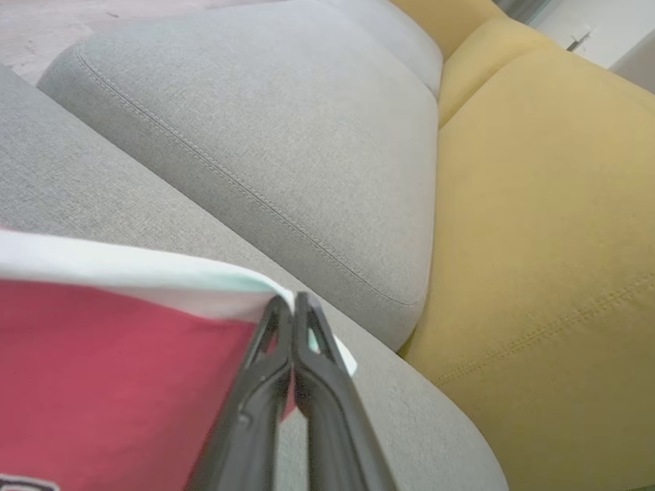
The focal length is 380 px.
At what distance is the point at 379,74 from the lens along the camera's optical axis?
3.234ft

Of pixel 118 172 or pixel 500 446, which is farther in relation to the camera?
pixel 500 446

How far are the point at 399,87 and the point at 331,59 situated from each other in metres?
0.286

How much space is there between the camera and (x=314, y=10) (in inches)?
40.27

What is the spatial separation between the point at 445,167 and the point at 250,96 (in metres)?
0.615

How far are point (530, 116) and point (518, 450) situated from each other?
60.7 centimetres

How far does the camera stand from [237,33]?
2.049 feet

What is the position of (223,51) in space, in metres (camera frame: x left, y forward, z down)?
(0.148, 0.549, -0.275)

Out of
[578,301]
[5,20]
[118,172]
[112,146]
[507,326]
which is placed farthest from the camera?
[5,20]

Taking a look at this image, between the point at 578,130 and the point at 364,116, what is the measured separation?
33.1cm

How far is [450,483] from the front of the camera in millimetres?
298

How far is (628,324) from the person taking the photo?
1.211ft

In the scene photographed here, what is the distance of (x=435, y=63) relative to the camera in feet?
5.861

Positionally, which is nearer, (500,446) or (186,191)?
(186,191)

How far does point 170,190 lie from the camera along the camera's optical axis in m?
0.319

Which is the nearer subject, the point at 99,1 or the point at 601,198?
the point at 601,198

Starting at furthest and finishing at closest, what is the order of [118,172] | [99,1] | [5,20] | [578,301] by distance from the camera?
[99,1] > [5,20] > [578,301] > [118,172]

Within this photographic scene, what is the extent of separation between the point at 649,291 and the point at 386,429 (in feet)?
0.891

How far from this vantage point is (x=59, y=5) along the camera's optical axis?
1017 millimetres

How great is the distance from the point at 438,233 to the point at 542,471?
394 mm

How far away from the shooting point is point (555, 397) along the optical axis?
0.424 m

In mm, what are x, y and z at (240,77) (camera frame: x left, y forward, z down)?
(119, 529, -229)

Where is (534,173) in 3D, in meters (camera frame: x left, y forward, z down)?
(-0.306, 0.609, -0.106)
